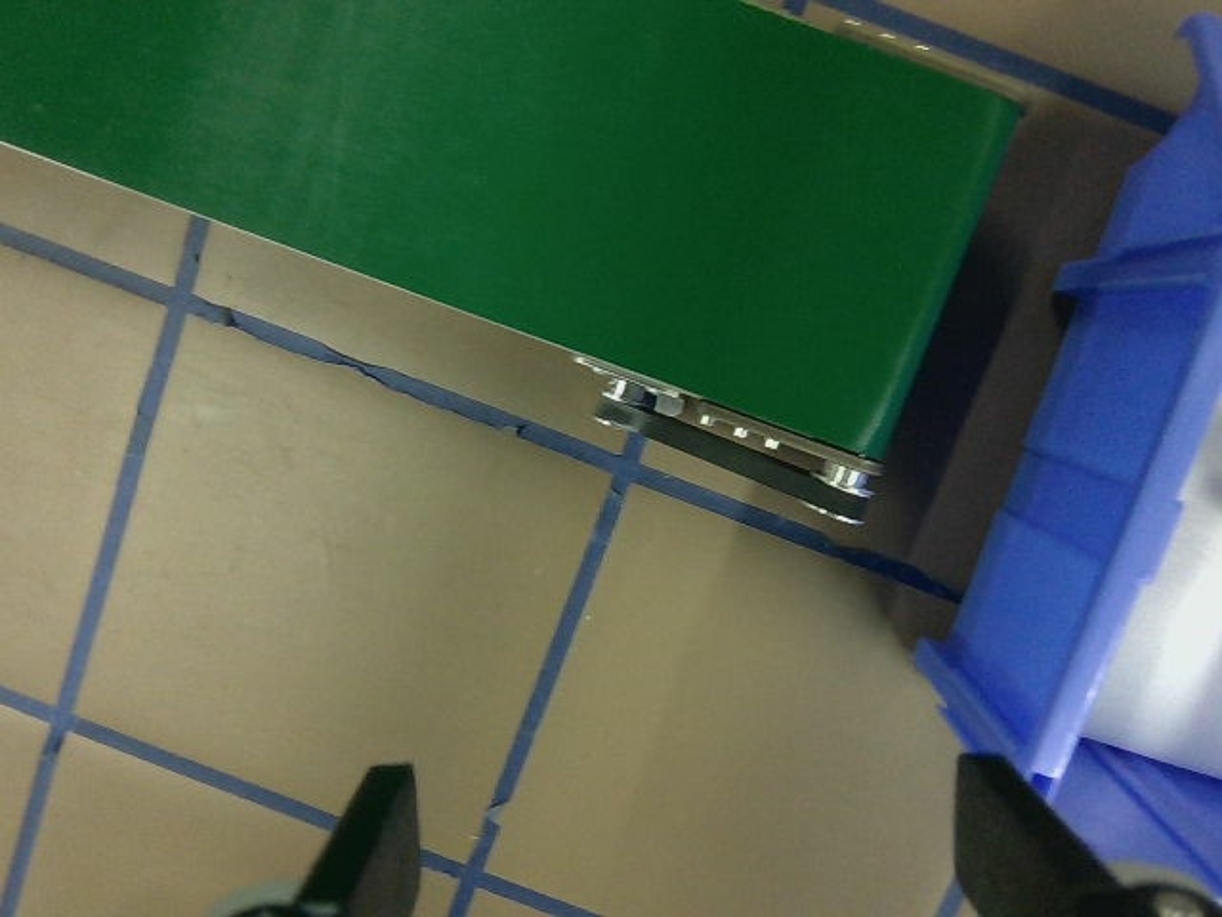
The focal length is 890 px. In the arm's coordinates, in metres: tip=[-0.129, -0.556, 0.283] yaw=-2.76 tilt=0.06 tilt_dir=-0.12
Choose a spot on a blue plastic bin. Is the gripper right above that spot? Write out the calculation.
Blue plastic bin: pixel (1079, 535)
Where the gripper would land: (671, 526)
Error right in the picture ≈ 0.155 m
Error up in the picture ≈ 0.010 m
Picture right, in the arm's axes = (cos(yaw), sin(yaw)) = (cos(-2.76), sin(-2.76)) = (-0.928, -0.372)
Picture up, in the arm's axes = (-sin(yaw), cos(yaw)) = (0.372, -0.928)
Move = error right × picture right + error up × picture up = 0.155 × (-0.928, -0.372) + 0.010 × (0.372, -0.928) = (-0.140, -0.067) m
Target = tip + move = (-0.129, -0.556) + (-0.140, -0.067) = (-0.269, -0.623) m
Distance to move = √((-0.140)² + (-0.067)²) = 0.155 m
Lined up (within 0.02 m)? 0.155 ≥ 0.02, so no
